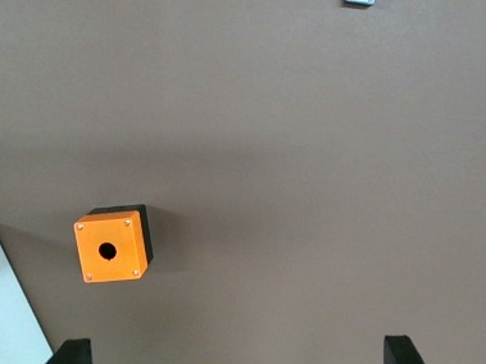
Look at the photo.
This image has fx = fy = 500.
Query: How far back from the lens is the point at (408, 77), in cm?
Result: Maybe 59.3 centimeters.
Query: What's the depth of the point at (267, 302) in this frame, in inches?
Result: 26.6 inches.
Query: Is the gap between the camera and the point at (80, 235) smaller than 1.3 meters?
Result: yes
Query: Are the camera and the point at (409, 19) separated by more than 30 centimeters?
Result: yes
